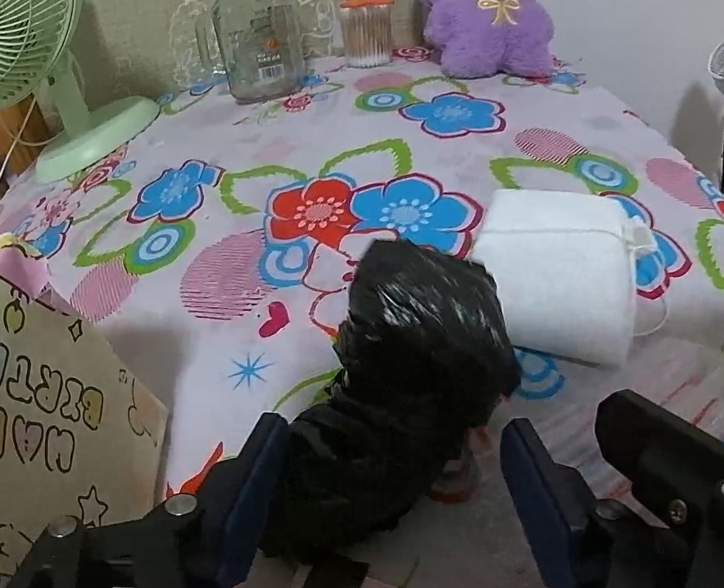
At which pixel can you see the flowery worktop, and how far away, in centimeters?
[318,154], 28.6 centimeters

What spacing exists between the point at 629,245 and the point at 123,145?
454 millimetres

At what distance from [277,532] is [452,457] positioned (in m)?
0.057

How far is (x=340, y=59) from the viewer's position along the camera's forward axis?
0.458m

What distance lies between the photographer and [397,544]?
0.115 m

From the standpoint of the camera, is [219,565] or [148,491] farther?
[148,491]

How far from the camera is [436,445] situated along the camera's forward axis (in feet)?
0.362

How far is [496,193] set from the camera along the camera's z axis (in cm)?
19.9

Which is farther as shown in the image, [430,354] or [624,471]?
[430,354]

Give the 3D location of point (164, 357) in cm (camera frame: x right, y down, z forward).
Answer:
(-9.0, 2.8, 17.8)

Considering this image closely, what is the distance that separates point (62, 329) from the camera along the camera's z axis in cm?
9.9

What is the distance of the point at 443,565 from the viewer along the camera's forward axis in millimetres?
108

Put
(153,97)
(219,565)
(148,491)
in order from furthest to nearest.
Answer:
(153,97)
(148,491)
(219,565)

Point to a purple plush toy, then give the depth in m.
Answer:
(485, 1), 0.330 m

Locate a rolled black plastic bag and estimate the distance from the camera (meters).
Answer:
(409, 383), 0.112 meters

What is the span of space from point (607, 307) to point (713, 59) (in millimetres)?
578

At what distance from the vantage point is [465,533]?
0.114 m

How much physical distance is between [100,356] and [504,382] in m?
0.122

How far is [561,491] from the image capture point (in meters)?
0.074

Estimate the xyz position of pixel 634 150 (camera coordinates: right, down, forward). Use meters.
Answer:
(0.200, -0.110, 0.258)
